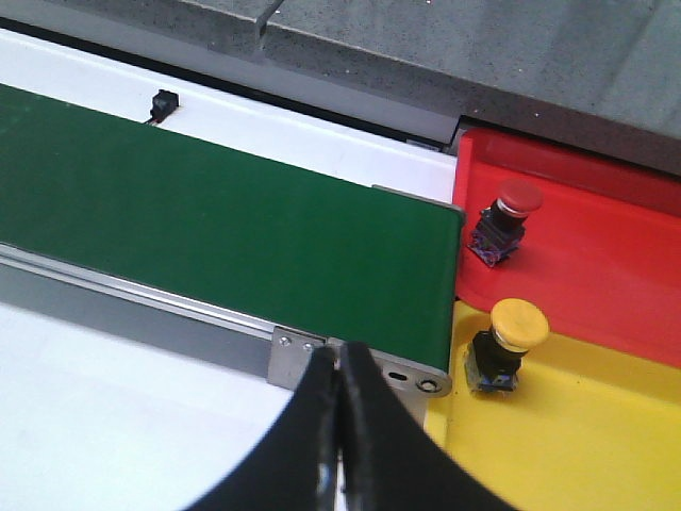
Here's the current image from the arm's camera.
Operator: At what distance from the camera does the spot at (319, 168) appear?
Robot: roughly 21 in
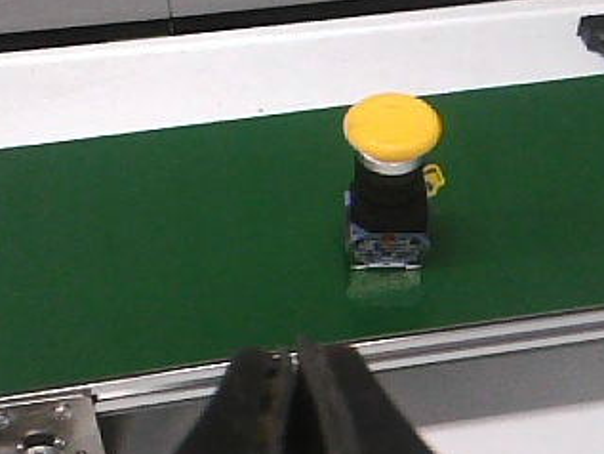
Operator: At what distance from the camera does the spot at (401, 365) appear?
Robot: roughly 16 in
